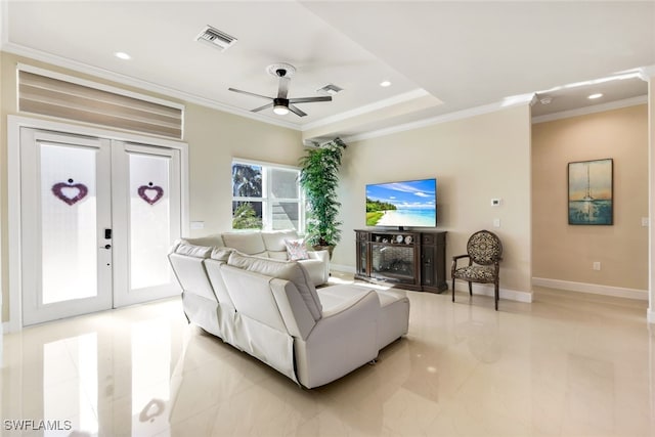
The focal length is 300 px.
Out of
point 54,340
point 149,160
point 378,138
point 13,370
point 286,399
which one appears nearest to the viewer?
point 286,399

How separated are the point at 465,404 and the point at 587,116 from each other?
4893 millimetres

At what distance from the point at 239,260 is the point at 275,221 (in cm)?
360

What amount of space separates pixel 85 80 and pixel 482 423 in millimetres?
5278

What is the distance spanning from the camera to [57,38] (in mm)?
3086

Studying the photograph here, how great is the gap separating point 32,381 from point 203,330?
1.35 metres

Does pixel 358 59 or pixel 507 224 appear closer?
pixel 358 59

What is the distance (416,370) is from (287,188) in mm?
4462

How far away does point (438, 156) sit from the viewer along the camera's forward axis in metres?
4.98

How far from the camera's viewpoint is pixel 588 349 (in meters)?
2.73

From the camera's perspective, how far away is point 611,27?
2.52 m

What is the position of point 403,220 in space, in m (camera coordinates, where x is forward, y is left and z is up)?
(5.09, -1.31, -0.04)

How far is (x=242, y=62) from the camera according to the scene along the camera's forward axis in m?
3.54

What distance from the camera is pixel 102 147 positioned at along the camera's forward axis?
152 inches

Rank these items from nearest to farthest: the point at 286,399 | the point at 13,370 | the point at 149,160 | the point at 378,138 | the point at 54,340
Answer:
the point at 286,399
the point at 13,370
the point at 54,340
the point at 149,160
the point at 378,138

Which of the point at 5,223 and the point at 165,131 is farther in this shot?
the point at 165,131

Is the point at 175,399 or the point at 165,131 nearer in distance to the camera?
the point at 175,399

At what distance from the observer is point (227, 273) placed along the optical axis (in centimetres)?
235

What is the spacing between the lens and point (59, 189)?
3.58m

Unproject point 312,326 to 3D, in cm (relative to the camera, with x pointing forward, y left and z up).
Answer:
(202, 10, -74)

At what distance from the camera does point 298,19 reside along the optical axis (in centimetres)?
273

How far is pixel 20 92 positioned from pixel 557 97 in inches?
263

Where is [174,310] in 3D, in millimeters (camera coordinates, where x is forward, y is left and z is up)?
(3949, 2036, -1226)
